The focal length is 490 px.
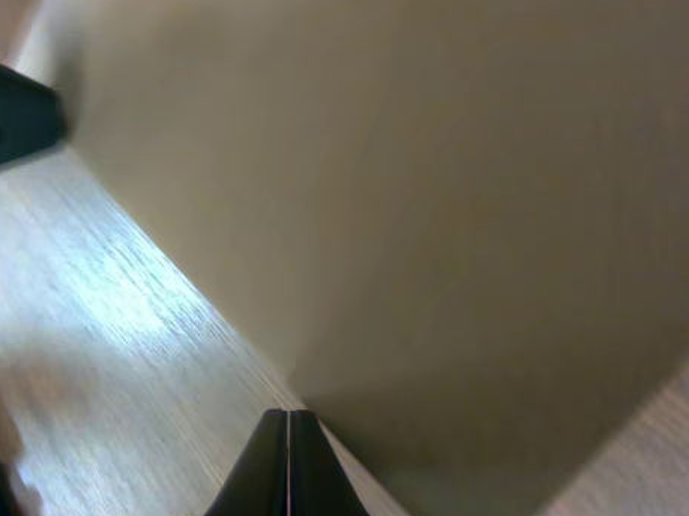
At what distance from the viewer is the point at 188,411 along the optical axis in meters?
0.237

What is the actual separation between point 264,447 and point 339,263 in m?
0.129

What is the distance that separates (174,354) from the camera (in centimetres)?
24.5

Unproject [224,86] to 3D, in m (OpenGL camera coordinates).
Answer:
(-0.060, 0.085, -0.235)

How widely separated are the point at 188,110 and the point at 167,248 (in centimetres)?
7.4

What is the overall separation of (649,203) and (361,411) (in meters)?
0.119

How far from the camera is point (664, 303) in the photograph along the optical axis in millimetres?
153

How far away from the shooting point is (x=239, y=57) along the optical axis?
23.1cm

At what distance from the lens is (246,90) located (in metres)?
0.229

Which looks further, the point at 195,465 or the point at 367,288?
the point at 195,465

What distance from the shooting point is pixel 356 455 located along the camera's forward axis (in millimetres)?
192

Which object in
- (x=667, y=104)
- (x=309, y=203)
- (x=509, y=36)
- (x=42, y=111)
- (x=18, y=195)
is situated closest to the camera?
(x=42, y=111)

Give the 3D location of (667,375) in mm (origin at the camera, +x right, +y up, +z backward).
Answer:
(94, -34, -153)

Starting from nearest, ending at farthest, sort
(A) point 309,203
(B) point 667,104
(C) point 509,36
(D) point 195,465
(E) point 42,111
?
(E) point 42,111
(B) point 667,104
(C) point 509,36
(A) point 309,203
(D) point 195,465

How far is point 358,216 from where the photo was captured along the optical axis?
19.7 cm

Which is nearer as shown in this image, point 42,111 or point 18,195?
point 42,111

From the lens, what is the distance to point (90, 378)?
0.274 m

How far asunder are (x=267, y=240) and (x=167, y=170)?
0.080m

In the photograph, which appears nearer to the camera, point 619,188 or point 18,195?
point 619,188

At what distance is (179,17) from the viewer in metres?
0.253

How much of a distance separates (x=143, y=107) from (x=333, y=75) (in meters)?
0.123

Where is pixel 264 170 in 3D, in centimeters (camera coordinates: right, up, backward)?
(-3.7, 4.0, -22.1)

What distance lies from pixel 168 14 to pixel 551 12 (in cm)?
19.5
